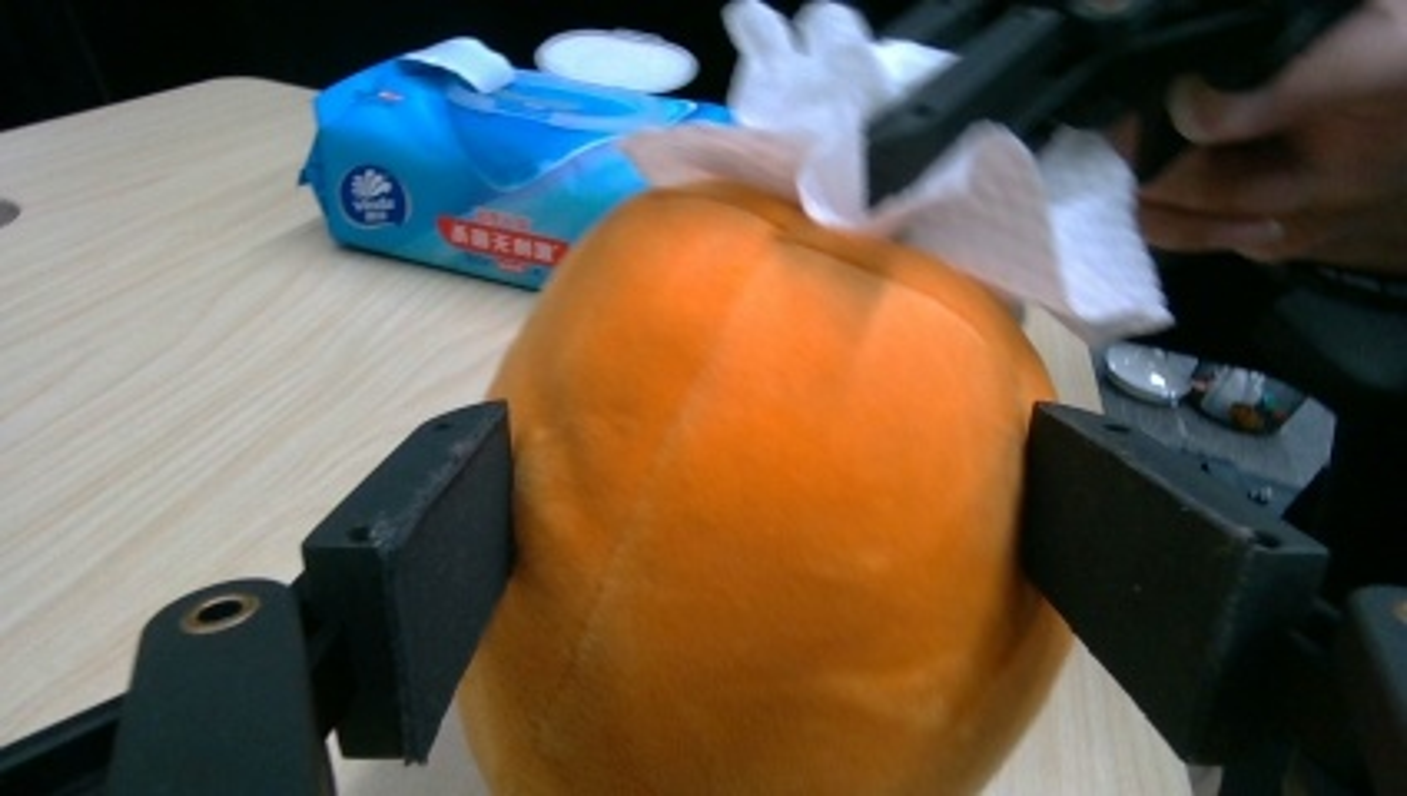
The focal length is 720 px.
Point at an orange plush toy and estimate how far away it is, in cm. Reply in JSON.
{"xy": [774, 631], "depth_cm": 8.0}
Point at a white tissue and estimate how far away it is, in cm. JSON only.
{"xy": [1023, 217], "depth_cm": 10.6}
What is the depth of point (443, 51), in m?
0.334
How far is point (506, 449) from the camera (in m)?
0.091
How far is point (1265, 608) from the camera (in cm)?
6.5
